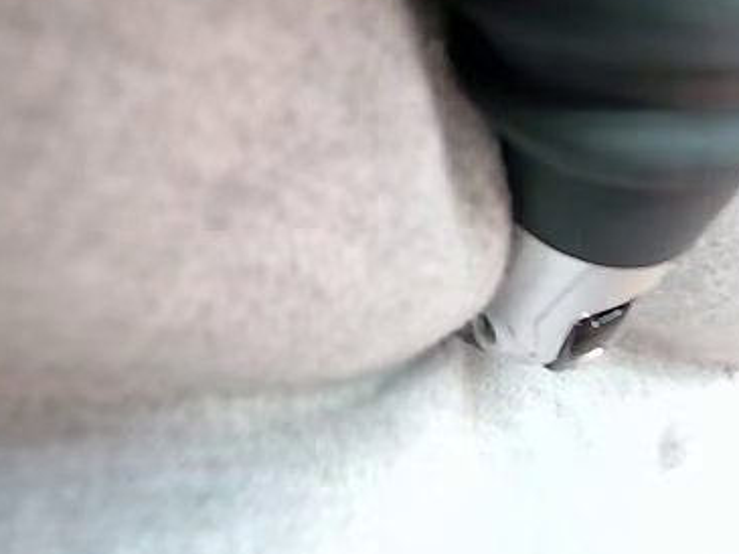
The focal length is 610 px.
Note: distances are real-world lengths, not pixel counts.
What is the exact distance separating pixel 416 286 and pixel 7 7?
57mm

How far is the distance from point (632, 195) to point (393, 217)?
0.030 metres

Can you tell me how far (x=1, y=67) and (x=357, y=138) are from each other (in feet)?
0.130

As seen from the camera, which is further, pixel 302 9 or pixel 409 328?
pixel 409 328

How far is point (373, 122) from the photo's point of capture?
0.214 ft

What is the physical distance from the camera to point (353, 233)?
0.072m

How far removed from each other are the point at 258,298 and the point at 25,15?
4.1cm

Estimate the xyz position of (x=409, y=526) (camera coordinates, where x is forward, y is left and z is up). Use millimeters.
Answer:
(85, -5, -33)

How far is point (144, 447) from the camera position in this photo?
6.4 centimetres

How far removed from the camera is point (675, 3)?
0.055 m

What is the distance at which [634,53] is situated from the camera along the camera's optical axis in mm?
59

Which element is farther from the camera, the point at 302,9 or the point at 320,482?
the point at 320,482

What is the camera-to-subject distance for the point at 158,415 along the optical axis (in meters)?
0.066

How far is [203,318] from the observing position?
0.217ft

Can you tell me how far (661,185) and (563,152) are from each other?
0.013 meters

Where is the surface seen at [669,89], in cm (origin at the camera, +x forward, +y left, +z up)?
(6.2, -3.2, 2.0)

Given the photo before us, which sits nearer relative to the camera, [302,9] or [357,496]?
[302,9]

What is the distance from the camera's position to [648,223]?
7.8 centimetres

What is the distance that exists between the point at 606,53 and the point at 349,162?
3.0cm

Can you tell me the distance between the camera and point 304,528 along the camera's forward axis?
73 mm

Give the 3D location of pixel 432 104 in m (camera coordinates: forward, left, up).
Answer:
(0.069, -0.007, 0.020)
